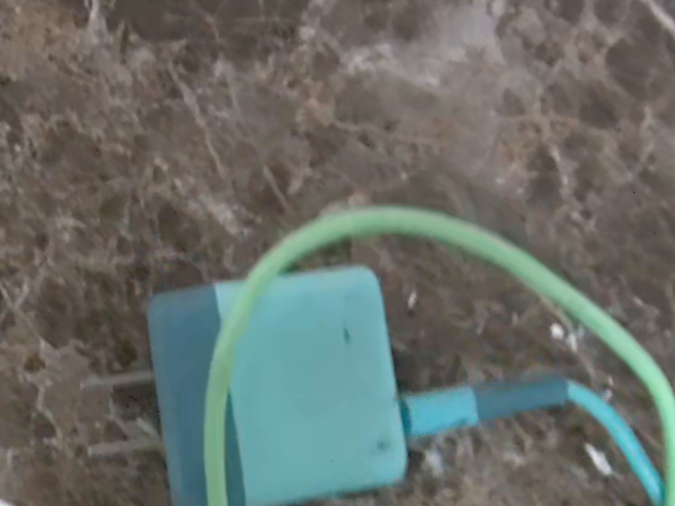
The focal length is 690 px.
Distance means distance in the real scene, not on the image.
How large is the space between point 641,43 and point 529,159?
0.121 ft

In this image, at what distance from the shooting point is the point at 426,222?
0.545ft

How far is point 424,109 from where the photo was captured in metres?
0.177

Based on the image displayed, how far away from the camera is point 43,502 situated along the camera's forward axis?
0.451 feet

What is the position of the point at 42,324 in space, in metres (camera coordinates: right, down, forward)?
(-0.067, 0.015, 0.146)

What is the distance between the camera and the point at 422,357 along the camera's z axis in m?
0.163

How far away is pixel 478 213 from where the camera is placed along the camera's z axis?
0.570ft

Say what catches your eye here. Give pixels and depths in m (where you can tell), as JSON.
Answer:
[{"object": "green cable", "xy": [215, 429]}, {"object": "teal charger plug", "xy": [282, 393], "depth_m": 0.129}]

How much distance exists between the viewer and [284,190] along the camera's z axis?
0.543ft

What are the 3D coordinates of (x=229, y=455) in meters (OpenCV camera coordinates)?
(-0.020, 0.035, 0.123)

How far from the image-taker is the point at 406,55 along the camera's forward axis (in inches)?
7.04

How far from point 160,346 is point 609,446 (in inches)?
4.10

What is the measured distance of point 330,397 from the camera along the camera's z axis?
13.1 cm

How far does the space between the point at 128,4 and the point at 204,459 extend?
0.105m

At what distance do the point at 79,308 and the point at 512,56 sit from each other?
0.114 meters

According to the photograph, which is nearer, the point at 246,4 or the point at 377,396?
the point at 377,396
